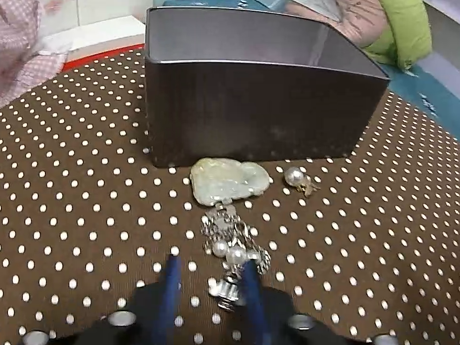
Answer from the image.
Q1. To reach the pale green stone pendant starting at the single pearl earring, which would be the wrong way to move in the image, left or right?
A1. right

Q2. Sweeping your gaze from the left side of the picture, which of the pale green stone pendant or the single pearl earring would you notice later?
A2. the single pearl earring

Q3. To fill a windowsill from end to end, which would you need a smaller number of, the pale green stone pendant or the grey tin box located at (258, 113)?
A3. the grey tin box

